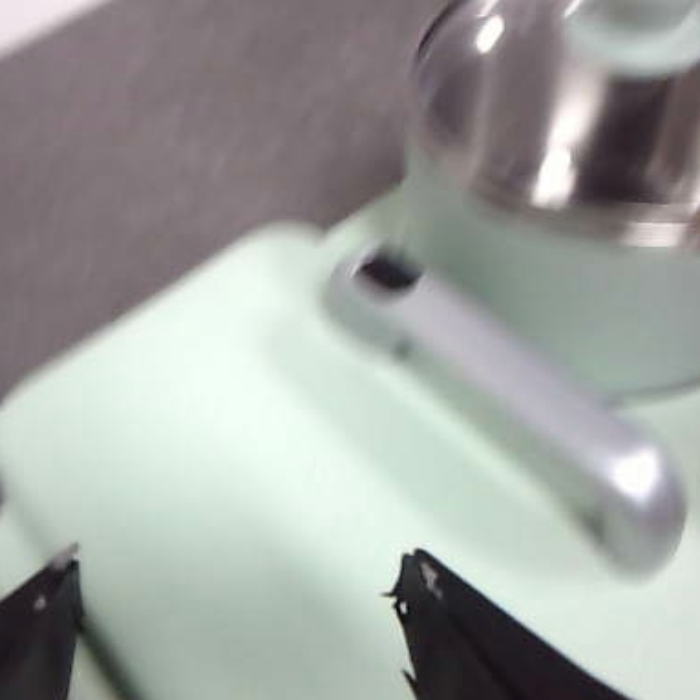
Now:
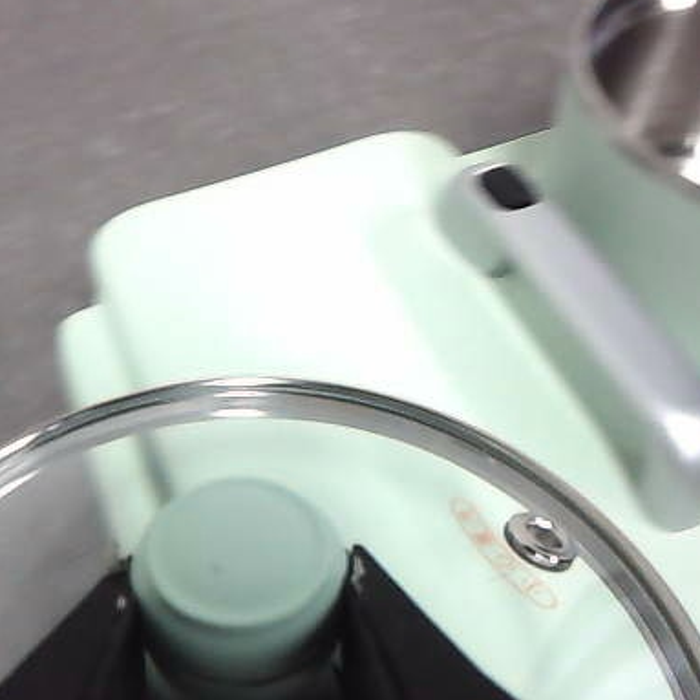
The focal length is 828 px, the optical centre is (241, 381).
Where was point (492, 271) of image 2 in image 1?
[393, 355]
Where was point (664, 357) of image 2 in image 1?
[591, 410]
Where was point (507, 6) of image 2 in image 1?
[320, 71]
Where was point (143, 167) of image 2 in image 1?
[12, 327]
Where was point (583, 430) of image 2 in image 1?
[536, 498]
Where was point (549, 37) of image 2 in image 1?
[368, 90]
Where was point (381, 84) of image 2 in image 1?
[224, 178]
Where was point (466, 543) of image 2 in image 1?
out of view
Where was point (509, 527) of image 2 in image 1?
hidden
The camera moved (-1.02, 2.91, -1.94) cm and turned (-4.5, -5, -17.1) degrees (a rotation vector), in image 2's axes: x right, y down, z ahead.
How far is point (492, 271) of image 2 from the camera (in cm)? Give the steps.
Match in image 1: (393, 355)
Lens distortion: small
With the camera's turn undone = (393, 355) rotated by (4.5, 5, 17.1) degrees = (479, 347)
Parallax in y = 347 - 271 = 76 px
Pixels from centre = 347 - 381 = -34 px
Depth = (focal length · move down - pixels from centre · move ahead) / parallax = (828 · 2.91 - (-34) · (-1.94)) / 76 = (2409.48 - 65.96) / 76 = 2343.52 / 76 = 30.8 cm
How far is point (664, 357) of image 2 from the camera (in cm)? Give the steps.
Match in image 1: (591, 410)
Lens distortion: small
With the camera's turn undone = (591, 410) rotated by (4.5, 5, 17.1) degrees = (661, 462)
Parallax in y = 462 - 357 = 105 px
Pixels from centre = 462 - 381 = 81 px
Depth = (focal length · move down - pixels from centre · move ahead) / parallax = (828 · 2.91 - 81 · (-1.94)) / 105 = (2409.48 - (-157.14)) / 105 = 2566.62 / 105 = 24.4 cm
